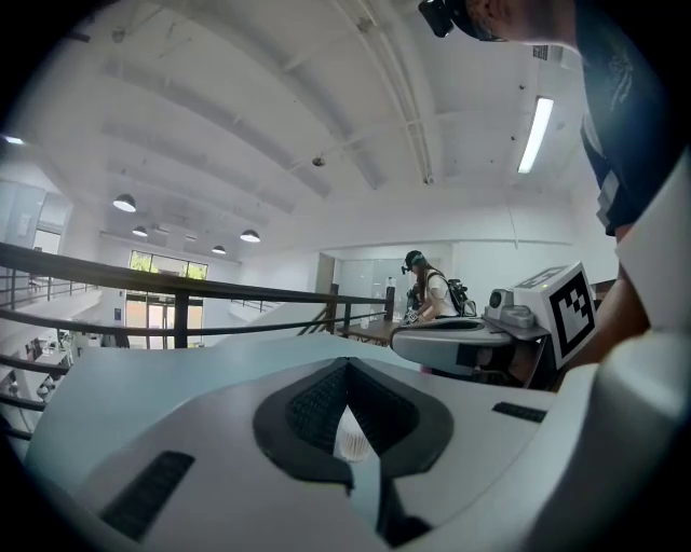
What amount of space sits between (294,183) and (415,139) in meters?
2.919

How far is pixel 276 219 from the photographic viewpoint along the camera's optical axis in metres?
5.102

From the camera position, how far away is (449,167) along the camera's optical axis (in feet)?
7.937

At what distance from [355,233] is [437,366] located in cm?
360.8

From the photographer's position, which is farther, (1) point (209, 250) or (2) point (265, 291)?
(1) point (209, 250)

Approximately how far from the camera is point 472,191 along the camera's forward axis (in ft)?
7.766

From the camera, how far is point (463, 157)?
2101 mm

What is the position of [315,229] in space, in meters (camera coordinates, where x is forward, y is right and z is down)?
(4.199, -0.788, -1.270)

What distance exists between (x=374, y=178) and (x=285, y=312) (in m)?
3.289

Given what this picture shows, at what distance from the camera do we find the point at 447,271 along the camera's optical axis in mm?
3732

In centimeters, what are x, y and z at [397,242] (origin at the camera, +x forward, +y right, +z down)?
(304.6, 101.9, -67.5)

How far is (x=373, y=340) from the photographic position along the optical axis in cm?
124.8

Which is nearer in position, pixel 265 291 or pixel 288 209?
pixel 265 291

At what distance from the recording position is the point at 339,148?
2.252 m

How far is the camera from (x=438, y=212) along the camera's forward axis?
8.771 ft

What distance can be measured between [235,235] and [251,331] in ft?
21.028

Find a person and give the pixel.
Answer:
(423, 285)

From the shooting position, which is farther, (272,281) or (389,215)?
(272,281)
